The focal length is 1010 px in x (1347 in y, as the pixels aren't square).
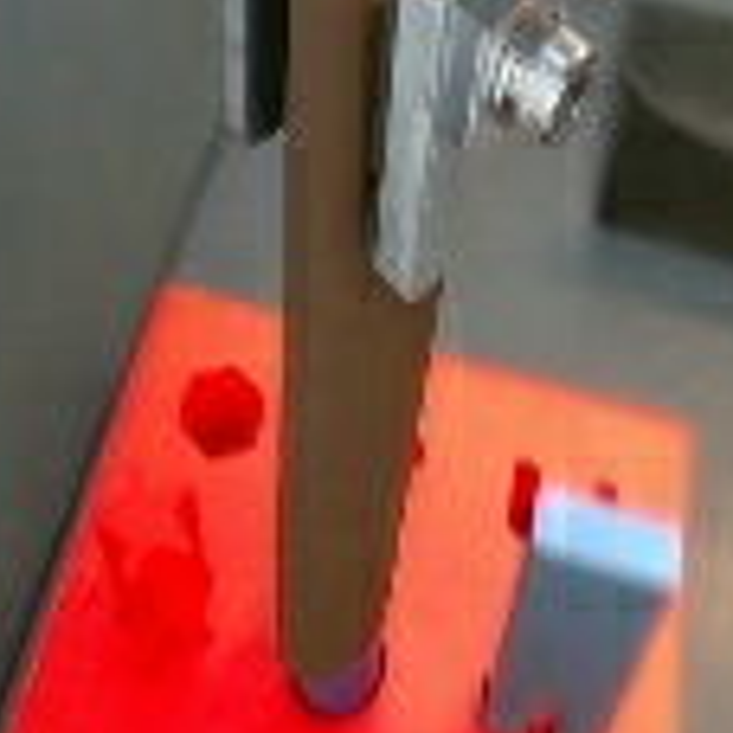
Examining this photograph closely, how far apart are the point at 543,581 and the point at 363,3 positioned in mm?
194

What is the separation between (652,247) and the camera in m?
0.538

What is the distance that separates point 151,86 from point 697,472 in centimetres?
30.7

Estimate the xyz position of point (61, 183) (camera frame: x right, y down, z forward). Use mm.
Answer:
(-145, -65, 469)

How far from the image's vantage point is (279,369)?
16.92 inches

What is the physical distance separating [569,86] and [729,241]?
0.446m

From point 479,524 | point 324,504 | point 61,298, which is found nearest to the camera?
point 324,504

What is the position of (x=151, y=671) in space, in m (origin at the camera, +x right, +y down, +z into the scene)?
(-0.079, 0.084, 0.366)

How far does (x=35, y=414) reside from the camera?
17.29 inches

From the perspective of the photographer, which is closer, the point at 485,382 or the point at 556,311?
the point at 485,382

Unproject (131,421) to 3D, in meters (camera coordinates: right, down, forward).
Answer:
(-0.098, 0.017, 0.415)

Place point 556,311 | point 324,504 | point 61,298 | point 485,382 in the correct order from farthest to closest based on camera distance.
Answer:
1. point 556,311
2. point 61,298
3. point 485,382
4. point 324,504

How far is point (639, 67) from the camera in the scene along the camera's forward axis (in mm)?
579

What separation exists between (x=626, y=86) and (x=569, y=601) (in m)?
0.255

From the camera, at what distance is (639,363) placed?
503 millimetres

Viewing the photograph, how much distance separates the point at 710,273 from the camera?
531 millimetres

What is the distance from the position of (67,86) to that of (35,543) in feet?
0.551

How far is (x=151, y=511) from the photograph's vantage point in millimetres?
338

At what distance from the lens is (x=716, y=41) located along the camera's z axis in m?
0.571

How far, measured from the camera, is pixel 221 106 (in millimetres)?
564

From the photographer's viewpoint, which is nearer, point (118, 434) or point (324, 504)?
point (324, 504)

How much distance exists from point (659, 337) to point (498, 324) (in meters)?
0.079
